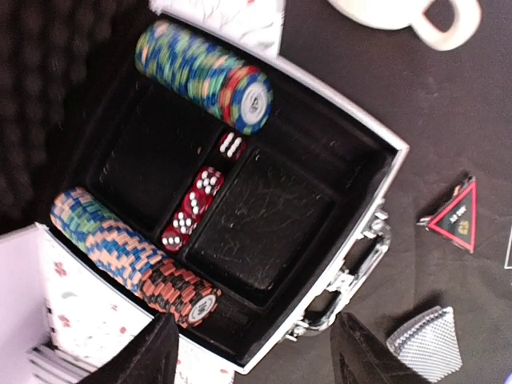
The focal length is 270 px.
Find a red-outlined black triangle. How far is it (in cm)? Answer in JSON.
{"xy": [433, 226], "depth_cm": 18.4}
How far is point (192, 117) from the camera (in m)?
0.20
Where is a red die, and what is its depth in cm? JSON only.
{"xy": [232, 146], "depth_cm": 17.8}
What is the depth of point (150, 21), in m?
0.16
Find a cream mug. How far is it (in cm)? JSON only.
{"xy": [376, 14], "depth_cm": 16.4}
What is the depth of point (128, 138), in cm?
19.9
